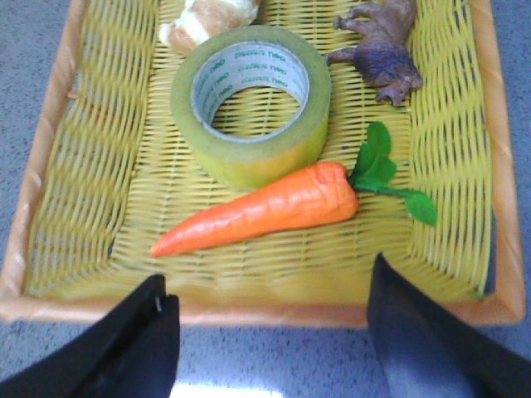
To drag the tape across to the carrot, does it go up or down in the image?
down
Is the tape under 200 millimeters wide? (yes/no)
yes
